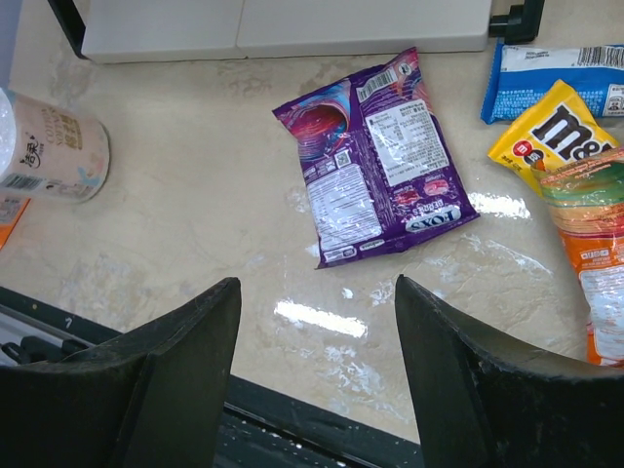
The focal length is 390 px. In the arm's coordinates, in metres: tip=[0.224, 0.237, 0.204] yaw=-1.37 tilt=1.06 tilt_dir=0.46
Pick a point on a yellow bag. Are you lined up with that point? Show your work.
Yellow bag: pixel (558, 132)
Spot straight below the gripper: (412, 287)
Offset right in the image ≈ 0.111 m
Offset up in the image ≈ 0.107 m
Image right, in the arm's axes = (cos(yaw), sin(yaw)) = (cos(-1.37), sin(-1.37)) = (0.199, -0.980)
Image up, in the arm's axes = (-sin(yaw), cos(yaw)) = (0.980, 0.199)
Move = offset right × image right + offset up × image up = 0.111 × (0.199, -0.980) + 0.107 × (0.980, 0.199) = (0.127, -0.087) m
Goal = tip + move = (0.224, 0.237) + (0.127, -0.087) = (0.351, 0.150) m
Distance to move = √(0.127² + (-0.087)²) = 0.154 m
Lined up (within 0.02 m)? 0.154 ≥ 0.02, so no
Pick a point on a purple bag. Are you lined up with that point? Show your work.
Purple bag: pixel (386, 192)
Spot straight below the gripper: (412, 287)
Offset right in the image ≈ -0.012 m
Offset up in the image ≈ 0.076 m
Image right, in the arm's axes = (cos(yaw), sin(yaw)) = (cos(-1.37), sin(-1.37)) = (0.199, -0.980)
Image up, in the arm's axes = (-sin(yaw), cos(yaw)) = (0.980, 0.199)
Move = offset right × image right + offset up × image up = -0.012 × (0.199, -0.980) + 0.076 × (0.980, 0.199) = (0.072, 0.027) m
Goal = tip + move = (0.224, 0.237) + (0.072, 0.027) = (0.296, 0.264) m
Distance to move = √(0.072² + 0.027²) = 0.077 m
Lined up (within 0.02 m)? 0.077 ≥ 0.02, so no
